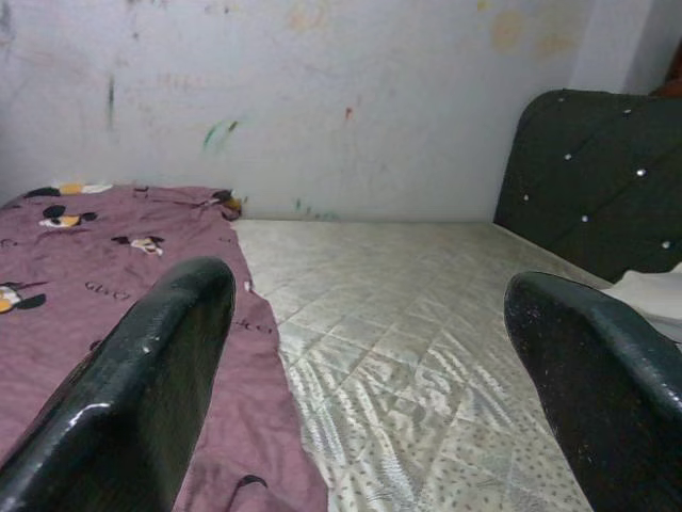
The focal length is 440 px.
distance from camera to point [197, 213]: 50.1 in.
point [490, 298] depth value: 44.3 in.
lens-to-point [218, 213] distance: 51.6 in.
depth at point [659, 353]: 2.5 in.
depth of point [139, 53]: 46.6 in.
viewer distance to point [566, 382]: 3.1 in.
